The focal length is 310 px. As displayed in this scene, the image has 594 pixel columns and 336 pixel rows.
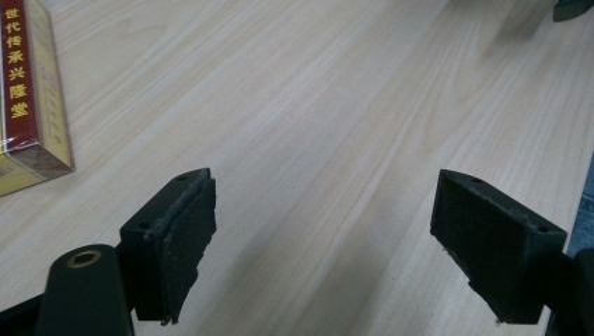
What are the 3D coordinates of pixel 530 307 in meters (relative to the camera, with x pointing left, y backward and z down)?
(-0.051, -0.066, 0.030)

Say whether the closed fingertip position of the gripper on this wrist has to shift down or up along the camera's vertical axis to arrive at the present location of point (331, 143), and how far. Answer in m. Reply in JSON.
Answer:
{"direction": "up", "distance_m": 0.020}

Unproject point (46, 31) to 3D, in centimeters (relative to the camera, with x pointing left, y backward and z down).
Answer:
(13.9, -16.8, -7.6)

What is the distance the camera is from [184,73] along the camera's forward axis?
16.7 cm

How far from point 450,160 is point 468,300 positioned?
0.208 ft

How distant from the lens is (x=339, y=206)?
13.5cm

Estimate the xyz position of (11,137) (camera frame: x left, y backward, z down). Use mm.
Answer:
(111, -117, -12)

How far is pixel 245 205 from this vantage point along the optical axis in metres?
0.134

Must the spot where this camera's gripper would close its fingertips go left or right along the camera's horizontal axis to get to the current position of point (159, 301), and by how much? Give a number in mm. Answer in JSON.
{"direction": "left", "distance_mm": 39}

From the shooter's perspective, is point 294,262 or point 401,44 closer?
point 294,262

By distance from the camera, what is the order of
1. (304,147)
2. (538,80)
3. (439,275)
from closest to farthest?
(439,275)
(304,147)
(538,80)

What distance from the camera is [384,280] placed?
12.1 centimetres

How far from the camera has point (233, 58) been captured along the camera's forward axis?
0.569 ft

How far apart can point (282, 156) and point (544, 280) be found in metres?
0.105

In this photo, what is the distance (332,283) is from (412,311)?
0.105 feet

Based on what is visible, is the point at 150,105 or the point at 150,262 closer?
the point at 150,262

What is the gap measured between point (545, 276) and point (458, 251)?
0.84 inches

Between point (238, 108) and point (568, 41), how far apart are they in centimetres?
20.9

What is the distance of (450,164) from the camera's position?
0.481ft

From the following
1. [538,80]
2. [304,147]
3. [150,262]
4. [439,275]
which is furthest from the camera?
[538,80]

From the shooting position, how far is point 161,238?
6.4 cm

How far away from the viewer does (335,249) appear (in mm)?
126

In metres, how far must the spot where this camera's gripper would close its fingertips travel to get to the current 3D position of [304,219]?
0.024

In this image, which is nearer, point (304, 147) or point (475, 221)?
point (475, 221)

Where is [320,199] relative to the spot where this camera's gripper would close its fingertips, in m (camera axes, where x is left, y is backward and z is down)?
(-0.001, -0.022, 0.006)

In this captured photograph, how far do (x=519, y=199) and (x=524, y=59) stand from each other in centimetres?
9.7

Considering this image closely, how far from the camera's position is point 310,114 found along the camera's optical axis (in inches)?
6.19
